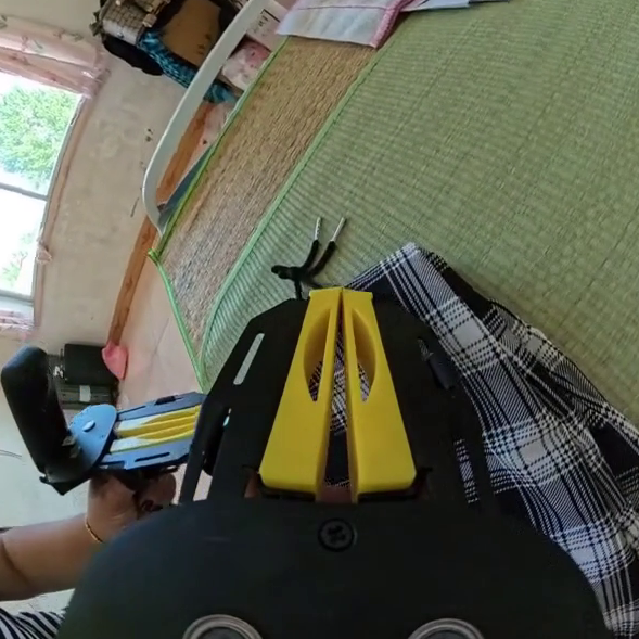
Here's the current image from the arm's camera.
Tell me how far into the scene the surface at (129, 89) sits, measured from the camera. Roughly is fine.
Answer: 63in.
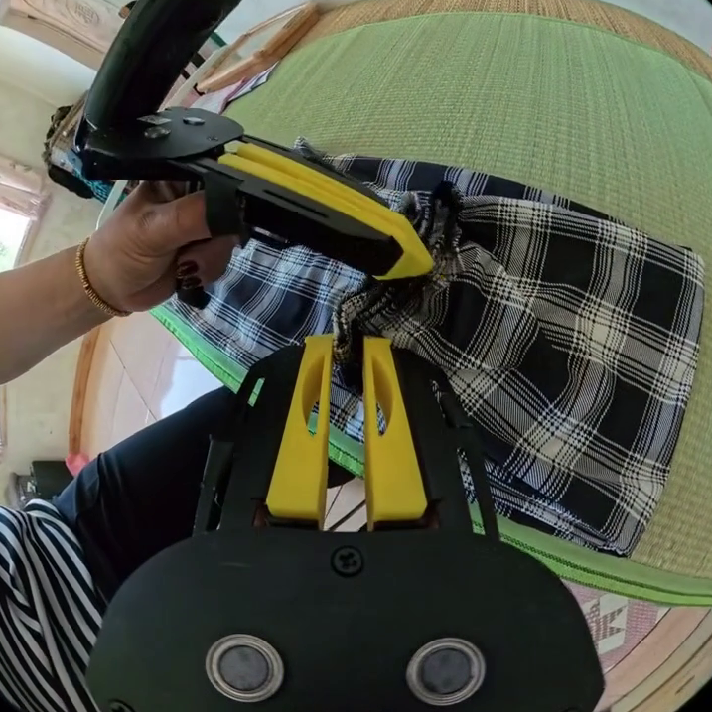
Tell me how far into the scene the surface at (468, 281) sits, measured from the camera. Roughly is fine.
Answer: 7in.
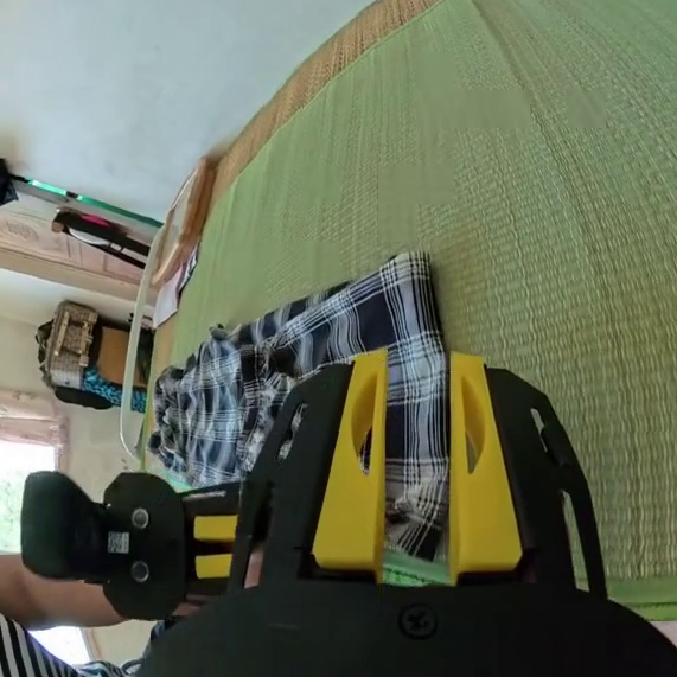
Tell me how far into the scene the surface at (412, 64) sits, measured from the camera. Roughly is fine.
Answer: 14in.
